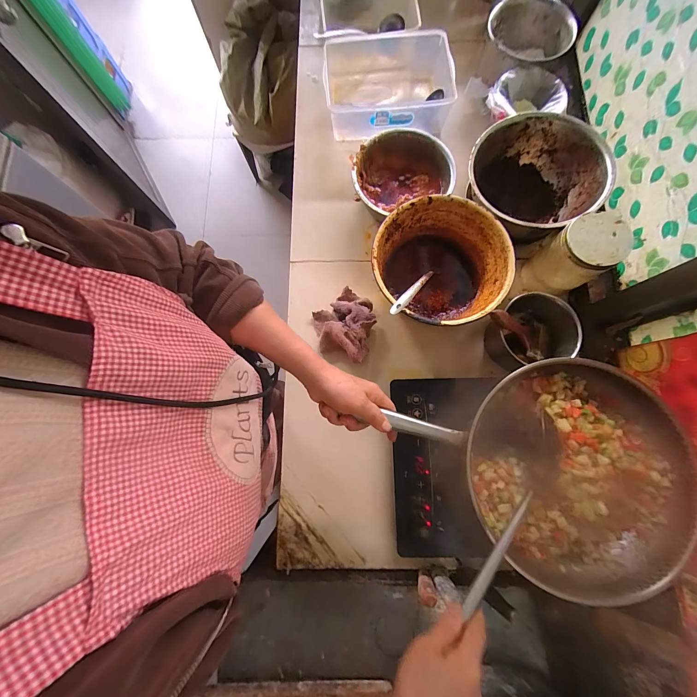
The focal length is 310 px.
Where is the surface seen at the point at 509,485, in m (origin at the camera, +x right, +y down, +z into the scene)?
(0.259, 0.220, 0.494)

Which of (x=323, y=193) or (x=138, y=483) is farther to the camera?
(x=323, y=193)

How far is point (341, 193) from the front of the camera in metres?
0.72

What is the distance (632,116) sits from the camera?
580 millimetres

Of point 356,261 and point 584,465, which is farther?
point 356,261

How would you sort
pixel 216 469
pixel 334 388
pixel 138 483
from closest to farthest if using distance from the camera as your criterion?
pixel 138 483 → pixel 216 469 → pixel 334 388

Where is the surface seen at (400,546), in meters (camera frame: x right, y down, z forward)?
(0.088, 0.335, 0.517)

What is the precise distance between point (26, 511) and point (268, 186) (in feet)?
6.10

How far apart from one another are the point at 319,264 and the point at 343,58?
54.9 cm

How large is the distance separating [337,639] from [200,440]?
0.49 metres

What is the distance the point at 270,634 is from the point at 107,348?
57.4cm

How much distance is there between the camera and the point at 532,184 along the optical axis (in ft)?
2.33

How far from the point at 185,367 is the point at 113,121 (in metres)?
2.22

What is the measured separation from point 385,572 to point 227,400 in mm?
471

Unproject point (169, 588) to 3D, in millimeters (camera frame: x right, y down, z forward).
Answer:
(-130, 175, 223)

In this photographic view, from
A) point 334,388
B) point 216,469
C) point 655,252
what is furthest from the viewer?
point 655,252

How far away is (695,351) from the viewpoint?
45.5 cm

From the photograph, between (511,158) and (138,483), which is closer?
(138,483)

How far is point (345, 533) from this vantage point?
569 millimetres

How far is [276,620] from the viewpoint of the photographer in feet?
1.72

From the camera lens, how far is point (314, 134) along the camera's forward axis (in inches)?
30.33

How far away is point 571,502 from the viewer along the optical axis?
45.1cm

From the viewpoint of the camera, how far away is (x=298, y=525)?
1.888ft
